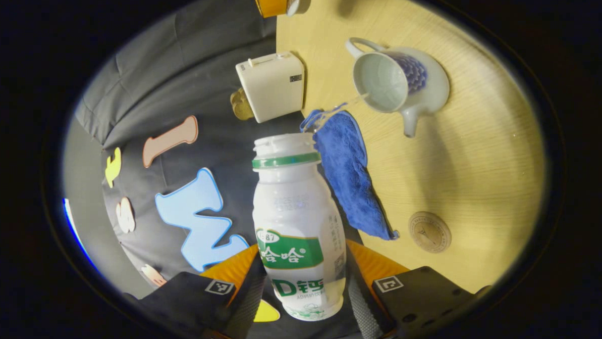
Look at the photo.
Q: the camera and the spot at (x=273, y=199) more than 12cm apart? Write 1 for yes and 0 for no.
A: 0
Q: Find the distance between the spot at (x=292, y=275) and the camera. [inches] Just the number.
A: 3.2
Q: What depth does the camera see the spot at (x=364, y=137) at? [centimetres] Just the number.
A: 26.8
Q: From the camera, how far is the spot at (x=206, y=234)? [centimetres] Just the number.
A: 36.7
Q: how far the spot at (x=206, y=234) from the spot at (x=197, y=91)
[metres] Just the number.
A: 0.453
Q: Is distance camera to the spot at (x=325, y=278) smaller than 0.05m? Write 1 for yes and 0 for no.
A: 0
